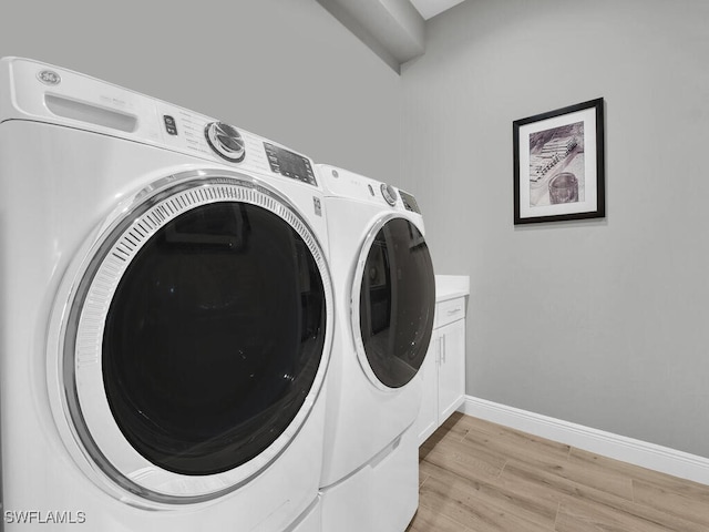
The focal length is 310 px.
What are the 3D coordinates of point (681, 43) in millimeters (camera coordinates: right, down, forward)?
(1514, -1027, 1427)

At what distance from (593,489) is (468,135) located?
78.2 inches

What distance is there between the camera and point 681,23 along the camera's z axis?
1.42 meters

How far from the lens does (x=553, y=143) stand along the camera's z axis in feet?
5.72

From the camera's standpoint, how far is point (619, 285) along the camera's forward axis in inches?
61.6

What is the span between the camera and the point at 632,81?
5.02 ft

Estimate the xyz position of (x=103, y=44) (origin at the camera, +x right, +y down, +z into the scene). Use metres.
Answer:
(-0.84, -0.74, 1.03)

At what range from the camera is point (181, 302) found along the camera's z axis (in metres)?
0.46

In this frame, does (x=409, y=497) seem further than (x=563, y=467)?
No

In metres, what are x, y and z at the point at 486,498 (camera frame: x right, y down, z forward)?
(0.55, 0.96, 1.28)

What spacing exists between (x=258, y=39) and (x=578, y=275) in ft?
6.62

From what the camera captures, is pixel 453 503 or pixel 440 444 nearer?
pixel 453 503

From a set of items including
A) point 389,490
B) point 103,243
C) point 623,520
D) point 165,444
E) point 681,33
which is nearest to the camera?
point 103,243

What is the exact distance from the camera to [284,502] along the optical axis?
0.60 metres

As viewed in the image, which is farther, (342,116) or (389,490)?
(342,116)

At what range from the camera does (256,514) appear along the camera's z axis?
1.81ft

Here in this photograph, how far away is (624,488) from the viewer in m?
1.35

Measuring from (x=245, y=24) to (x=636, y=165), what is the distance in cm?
198

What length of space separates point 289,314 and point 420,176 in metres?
1.94

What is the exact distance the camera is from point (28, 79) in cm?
37

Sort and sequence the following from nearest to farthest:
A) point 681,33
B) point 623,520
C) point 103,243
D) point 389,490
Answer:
point 103,243, point 389,490, point 623,520, point 681,33

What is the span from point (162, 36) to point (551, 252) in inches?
82.3

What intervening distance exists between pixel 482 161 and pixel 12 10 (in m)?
2.11
